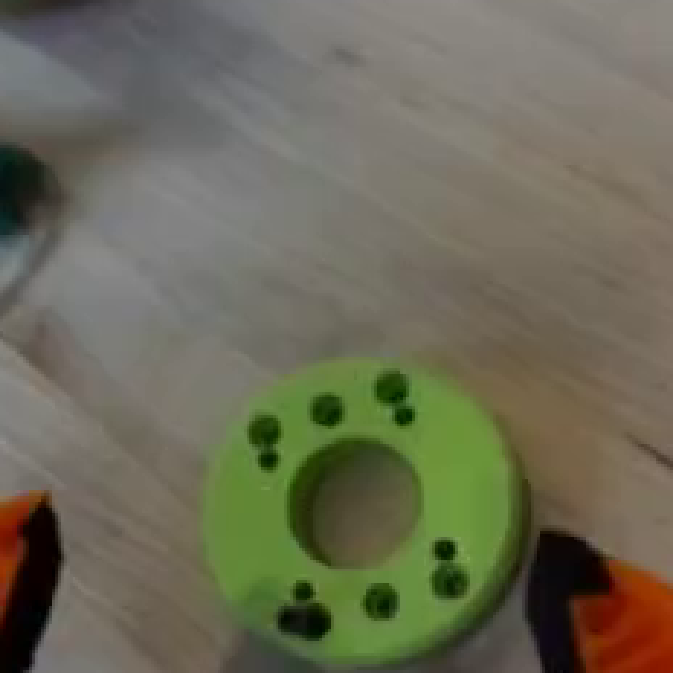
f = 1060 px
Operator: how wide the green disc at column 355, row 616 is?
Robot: 88 mm.
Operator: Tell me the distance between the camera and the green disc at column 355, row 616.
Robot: 281 mm.
